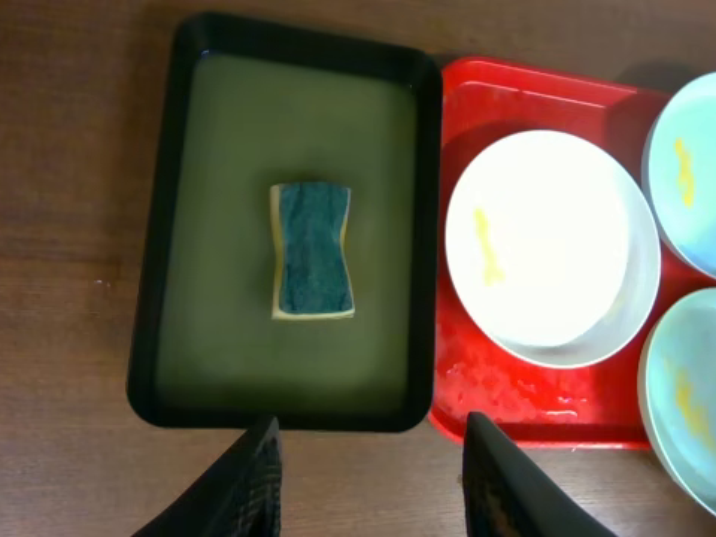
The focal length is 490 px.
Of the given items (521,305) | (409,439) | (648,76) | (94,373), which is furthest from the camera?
(648,76)

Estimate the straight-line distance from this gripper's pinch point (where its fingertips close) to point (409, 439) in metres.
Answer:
0.271

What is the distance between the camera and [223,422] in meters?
0.319

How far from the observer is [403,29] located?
403 mm

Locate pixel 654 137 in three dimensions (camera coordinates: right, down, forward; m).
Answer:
(0.248, -0.109, 0.393)

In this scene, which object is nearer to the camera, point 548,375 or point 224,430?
point 224,430

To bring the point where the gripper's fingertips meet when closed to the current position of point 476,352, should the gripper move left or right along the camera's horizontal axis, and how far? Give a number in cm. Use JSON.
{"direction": "right", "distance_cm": 8.8}

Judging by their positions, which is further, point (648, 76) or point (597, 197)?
point (648, 76)

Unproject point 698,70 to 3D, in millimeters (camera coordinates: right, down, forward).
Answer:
(334, -194, 458)

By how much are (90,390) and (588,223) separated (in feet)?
1.292

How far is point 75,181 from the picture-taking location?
33.5 centimetres

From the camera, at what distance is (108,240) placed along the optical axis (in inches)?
13.11

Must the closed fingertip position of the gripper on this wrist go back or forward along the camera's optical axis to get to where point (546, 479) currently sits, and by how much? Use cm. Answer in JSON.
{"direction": "back", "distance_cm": 2.9}

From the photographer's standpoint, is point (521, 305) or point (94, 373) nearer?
point (94, 373)

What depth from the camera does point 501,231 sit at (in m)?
0.384

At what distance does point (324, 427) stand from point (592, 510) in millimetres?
222

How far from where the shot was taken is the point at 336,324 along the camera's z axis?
1.144 feet

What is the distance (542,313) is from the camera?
37.9 centimetres

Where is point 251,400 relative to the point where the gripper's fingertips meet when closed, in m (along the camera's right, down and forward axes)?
(-0.074, 0.055, 0.235)

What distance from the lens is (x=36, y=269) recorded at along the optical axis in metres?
0.322

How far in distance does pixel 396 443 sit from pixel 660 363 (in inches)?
8.93

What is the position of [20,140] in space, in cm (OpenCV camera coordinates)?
(-22.8, -8.6, 33.3)

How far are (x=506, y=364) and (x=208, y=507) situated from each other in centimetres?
33.9

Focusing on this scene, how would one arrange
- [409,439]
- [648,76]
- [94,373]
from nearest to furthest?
[94,373] → [409,439] → [648,76]

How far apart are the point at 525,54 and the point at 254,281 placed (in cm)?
30.8

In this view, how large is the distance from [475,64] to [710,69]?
0.264 metres

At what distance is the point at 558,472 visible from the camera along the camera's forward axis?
36.6 centimetres
